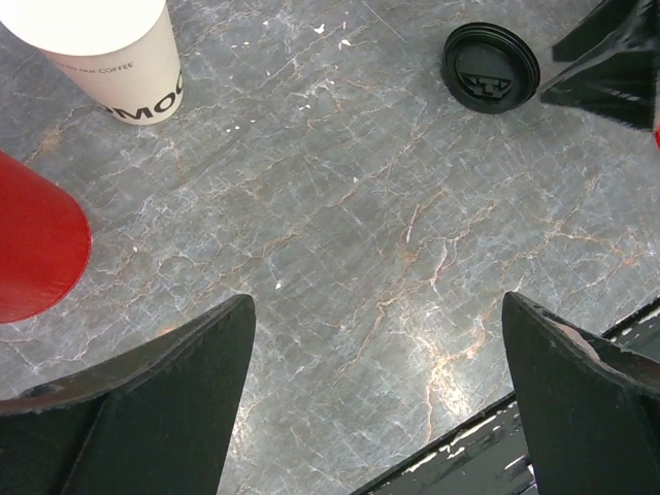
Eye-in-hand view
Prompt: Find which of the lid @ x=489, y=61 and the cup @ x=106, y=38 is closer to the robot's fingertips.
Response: closer: the cup

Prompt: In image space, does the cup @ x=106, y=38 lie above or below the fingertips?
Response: above

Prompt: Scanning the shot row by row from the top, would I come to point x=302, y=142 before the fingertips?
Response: yes

